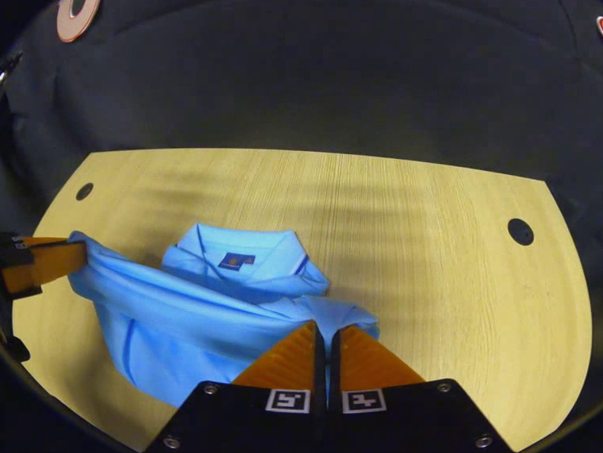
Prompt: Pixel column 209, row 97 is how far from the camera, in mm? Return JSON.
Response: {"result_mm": 336}

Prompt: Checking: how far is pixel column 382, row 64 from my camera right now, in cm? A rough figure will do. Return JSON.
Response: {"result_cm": 25}

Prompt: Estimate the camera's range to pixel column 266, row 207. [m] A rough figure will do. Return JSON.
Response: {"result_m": 0.38}

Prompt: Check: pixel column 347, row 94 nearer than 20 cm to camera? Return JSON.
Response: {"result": false}

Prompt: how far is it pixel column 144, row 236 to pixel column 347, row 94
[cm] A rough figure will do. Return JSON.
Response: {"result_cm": 40}

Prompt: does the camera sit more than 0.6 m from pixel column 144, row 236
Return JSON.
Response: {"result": false}

